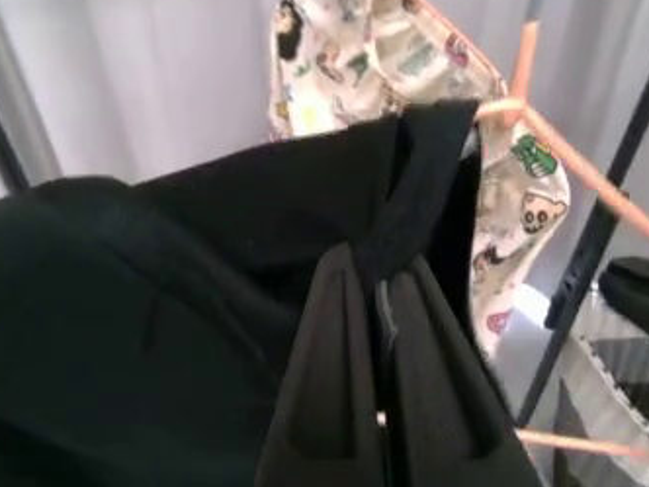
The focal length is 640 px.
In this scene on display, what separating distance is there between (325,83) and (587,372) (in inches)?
25.45

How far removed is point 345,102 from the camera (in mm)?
714

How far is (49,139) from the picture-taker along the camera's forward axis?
3.530 feet

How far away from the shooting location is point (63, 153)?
1.098m

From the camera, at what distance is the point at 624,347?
1.235 metres

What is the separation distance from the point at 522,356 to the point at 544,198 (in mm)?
885

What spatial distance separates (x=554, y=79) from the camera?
118.0cm

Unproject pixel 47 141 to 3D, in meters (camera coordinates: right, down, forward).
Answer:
(-0.469, -0.171, 1.078)

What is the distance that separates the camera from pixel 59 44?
0.972m

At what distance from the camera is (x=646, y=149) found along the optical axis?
1340 mm

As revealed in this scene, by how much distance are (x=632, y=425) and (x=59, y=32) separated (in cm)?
103.8

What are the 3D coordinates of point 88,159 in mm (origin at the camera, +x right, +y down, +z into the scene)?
(-414, -147, 1118)

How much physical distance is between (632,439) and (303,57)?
0.723 meters

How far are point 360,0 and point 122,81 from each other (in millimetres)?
548

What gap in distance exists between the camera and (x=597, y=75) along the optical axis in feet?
3.937

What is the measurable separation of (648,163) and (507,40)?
1.605 ft

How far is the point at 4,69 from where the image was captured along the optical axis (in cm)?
98.1

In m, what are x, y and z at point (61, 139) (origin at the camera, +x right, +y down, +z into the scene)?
(-0.446, -0.175, 1.080)
